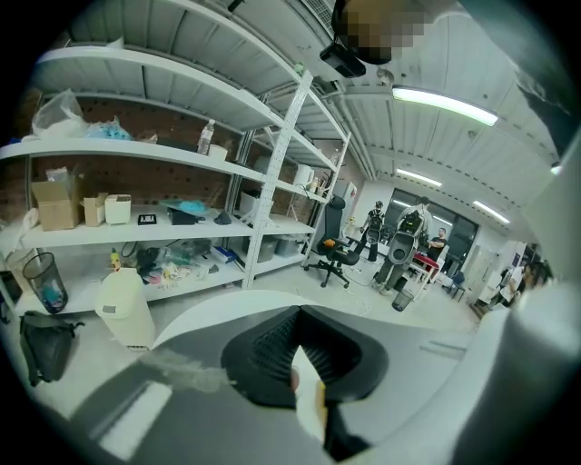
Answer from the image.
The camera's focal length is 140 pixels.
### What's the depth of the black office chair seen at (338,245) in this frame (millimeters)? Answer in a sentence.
From where the picture was taken, the black office chair seen at (338,245) is about 1494 millimeters away.

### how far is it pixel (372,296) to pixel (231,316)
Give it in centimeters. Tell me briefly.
Between pixel (372,296) and pixel (231,316), the distance is 195.1 centimeters.

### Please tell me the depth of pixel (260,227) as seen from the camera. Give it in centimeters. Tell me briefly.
Pixel (260,227) appears at a camera distance of 104.9 centimeters.

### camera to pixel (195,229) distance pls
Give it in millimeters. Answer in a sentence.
From the viewpoint of this photo, pixel (195,229) is 719 millimeters away.

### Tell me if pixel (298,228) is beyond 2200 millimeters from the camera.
No

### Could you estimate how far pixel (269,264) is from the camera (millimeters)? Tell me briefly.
From the lens, pixel (269,264) is about 1374 millimeters away.

